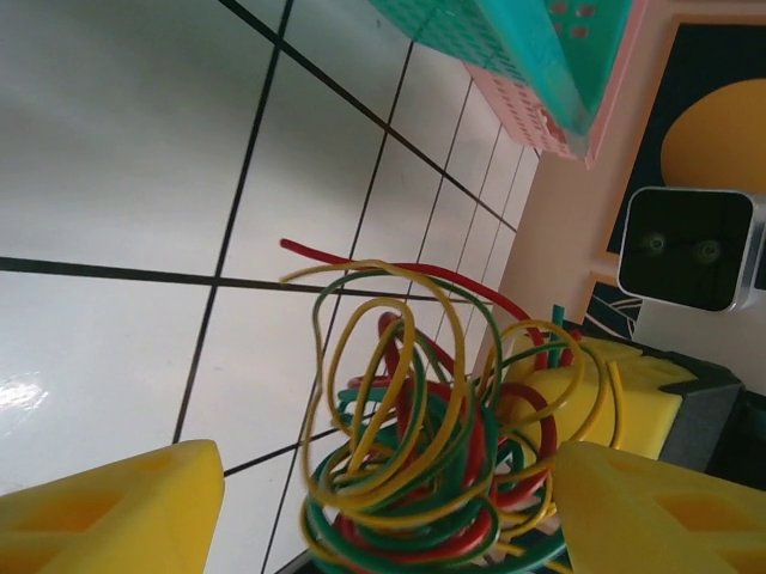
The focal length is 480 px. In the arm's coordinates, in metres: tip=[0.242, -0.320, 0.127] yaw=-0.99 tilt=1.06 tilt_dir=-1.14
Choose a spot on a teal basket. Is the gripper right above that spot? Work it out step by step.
Teal basket: at (554, 47)
Going straight down, the gripper lands at: (387, 461)
Gap right in the image ~ 0.118 m
Gap up in the image ~ 0.061 m
Image right, in the arm's axes = (cos(yaw), sin(yaw)) = (cos(-0.99), sin(-0.99)) = (0.549, -0.836)
Image up, in the arm's axes = (-sin(yaw), cos(yaw)) = (0.836, 0.549)
Move = gap right * image right + gap up * image up = 0.118 * (0.549, -0.836) + 0.061 * (0.836, 0.549) = (0.116, -0.065) m
New position = tip + move = (0.242, -0.320) + (0.116, -0.065) = (0.358, -0.385) m
Length of the move = sqrt(0.116**2 + (-0.065)**2) = 0.133 m
Lined up (within 0.02 m)? 0.133 >= 0.02, so no
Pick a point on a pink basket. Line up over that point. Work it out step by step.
Pink basket: at (515, 102)
Going straight down, the gripper lands at: (387, 461)
Gap right in the image ~ 0.329 m
Gap up in the image ~ -0.003 m
Image right, in the arm's axes = (cos(yaw), sin(yaw)) = (cos(-0.99), sin(-0.99)) = (0.549, -0.836)
Image up, in the arm's axes = (-sin(yaw), cos(yaw)) = (0.836, 0.549)
Move = gap right * image right + gap up * image up = 0.329 * (0.549, -0.836) + (-0.003) * (0.836, 0.549) = (0.178, -0.277) m
New position = tip + move = (0.242, -0.320) + (0.178, -0.277) = (0.420, -0.597) m
Length of the move = sqrt(0.178**2 + (-0.277)**2) = 0.329 m
Already lined up (within 0.02 m)? 0.329 >= 0.02, so no
